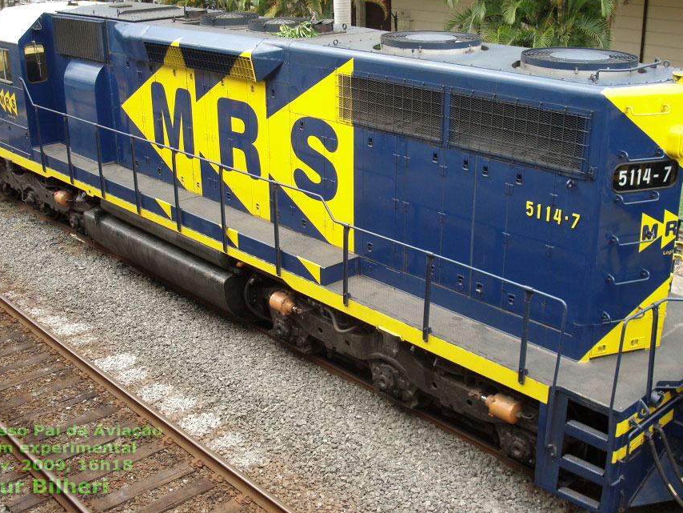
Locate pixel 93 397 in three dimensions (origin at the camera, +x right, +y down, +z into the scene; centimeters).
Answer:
(-261, 149, 800)

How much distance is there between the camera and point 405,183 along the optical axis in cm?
735

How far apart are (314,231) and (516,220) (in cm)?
277

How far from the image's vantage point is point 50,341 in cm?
908

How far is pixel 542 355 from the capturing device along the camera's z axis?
6306 mm

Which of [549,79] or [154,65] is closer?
[549,79]

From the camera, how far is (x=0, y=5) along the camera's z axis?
34.8 meters

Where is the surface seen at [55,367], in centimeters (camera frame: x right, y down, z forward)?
(-323, 126, 857)

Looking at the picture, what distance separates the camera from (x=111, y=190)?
10.5 meters

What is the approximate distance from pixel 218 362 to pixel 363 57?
12.3 feet

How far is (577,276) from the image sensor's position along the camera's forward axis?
6.06 metres

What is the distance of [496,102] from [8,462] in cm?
547

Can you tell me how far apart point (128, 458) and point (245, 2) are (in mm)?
12322

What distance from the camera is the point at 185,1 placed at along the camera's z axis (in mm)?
19376

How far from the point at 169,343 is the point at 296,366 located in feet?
5.47

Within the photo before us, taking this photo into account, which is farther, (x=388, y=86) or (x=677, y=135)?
(x=388, y=86)

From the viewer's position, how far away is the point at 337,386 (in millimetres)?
8039

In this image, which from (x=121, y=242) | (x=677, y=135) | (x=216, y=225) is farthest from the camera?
(x=121, y=242)

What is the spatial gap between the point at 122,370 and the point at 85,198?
397 cm

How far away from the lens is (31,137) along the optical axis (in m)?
12.0

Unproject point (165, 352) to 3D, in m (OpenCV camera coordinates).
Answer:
(-2.06, 1.12, 8.87)

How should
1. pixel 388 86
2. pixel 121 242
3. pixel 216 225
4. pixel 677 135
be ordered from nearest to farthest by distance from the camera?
pixel 677 135 < pixel 388 86 < pixel 216 225 < pixel 121 242

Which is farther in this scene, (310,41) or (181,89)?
(181,89)
